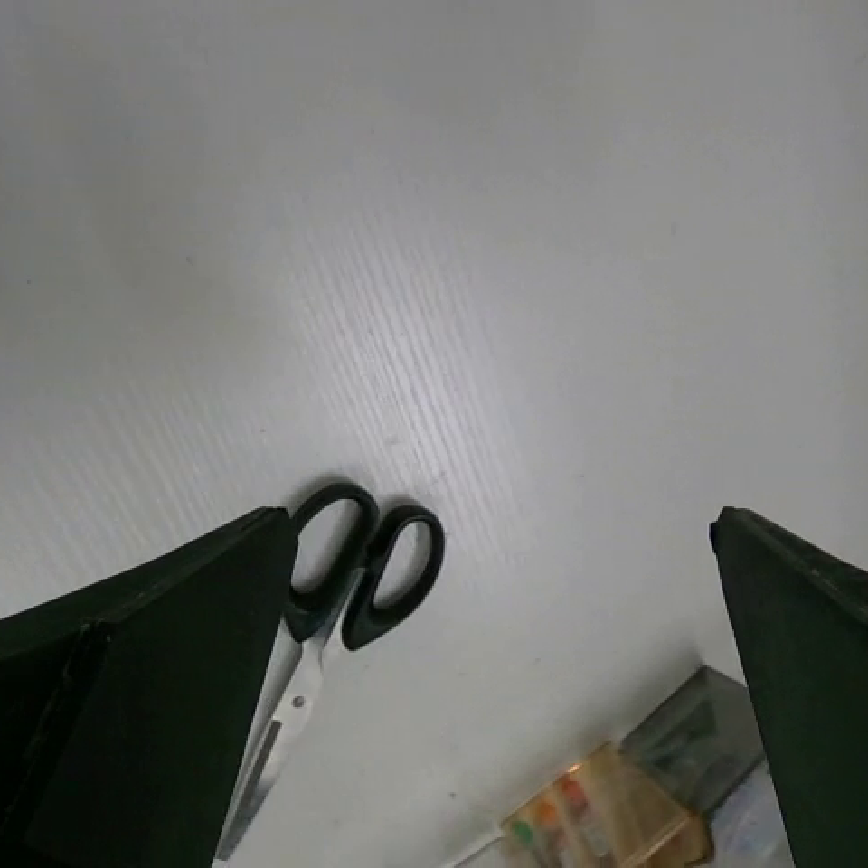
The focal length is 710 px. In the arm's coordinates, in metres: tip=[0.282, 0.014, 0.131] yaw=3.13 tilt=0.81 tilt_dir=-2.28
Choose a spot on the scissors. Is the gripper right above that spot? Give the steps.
Scissors: at (348, 588)
Where the gripper would land: (321, 407)
Error right in the image ≈ 0.002 m
Error up in the image ≈ -0.070 m
Image right, in the arm's axes = (cos(yaw), sin(yaw)) = (cos(3.13), sin(3.13)) = (-1.000, 0.012)
Image up, in the arm's axes = (-sin(yaw), cos(yaw)) = (-0.012, -1.000)
Move = error right * image right + error up * image up = 0.002 * (-1.000, 0.012) + (-0.070) * (-0.012, -1.000) = (-0.001, 0.070) m
Goal = tip + move = (0.282, 0.014) + (-0.001, 0.070) = (0.281, 0.084) m
Length of the move = sqrt((-0.001)^2 + 0.070^2) = 0.070 m
Lined up (within 0.02 m)? 0.070 >= 0.02, so no
